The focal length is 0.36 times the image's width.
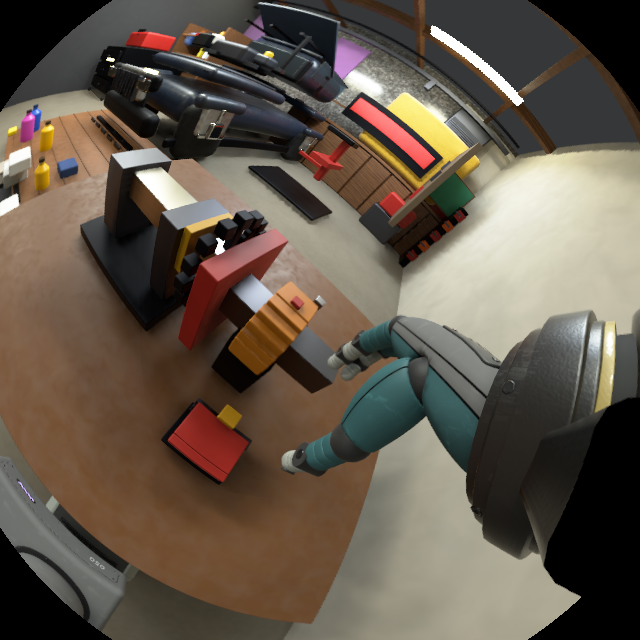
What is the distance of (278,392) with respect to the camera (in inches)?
18.82

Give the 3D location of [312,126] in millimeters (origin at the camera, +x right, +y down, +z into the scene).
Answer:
(-165, -4267, 3807)

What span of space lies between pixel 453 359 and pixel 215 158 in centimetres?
357.1

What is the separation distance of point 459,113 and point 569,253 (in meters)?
4.41

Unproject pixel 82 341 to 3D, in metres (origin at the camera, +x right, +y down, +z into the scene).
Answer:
(-0.427, 0.039, 0.253)

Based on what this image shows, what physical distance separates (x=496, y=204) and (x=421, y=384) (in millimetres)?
4205

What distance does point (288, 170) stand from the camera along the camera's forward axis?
12.148 feet

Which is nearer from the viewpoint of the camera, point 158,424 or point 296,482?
point 158,424

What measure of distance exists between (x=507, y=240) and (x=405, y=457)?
7.789 feet

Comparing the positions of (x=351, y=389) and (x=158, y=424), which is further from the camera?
(x=351, y=389)

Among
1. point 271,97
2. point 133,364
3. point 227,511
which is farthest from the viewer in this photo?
point 271,97

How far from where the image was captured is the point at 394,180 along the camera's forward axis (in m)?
3.97

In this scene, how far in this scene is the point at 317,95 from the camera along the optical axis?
9.094ft

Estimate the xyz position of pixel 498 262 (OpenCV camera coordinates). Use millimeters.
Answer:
(1774, -572, 1753)

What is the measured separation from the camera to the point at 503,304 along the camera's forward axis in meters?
1.38

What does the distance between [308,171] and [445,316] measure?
4.38 meters

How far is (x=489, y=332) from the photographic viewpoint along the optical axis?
1.34 meters

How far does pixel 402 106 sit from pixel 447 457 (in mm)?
5489

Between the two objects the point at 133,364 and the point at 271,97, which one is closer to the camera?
the point at 133,364

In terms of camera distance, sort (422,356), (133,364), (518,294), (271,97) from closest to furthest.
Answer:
(422,356)
(133,364)
(518,294)
(271,97)

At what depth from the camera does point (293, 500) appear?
1.161 feet

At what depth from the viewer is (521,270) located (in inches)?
54.31

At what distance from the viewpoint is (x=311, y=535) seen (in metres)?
0.32
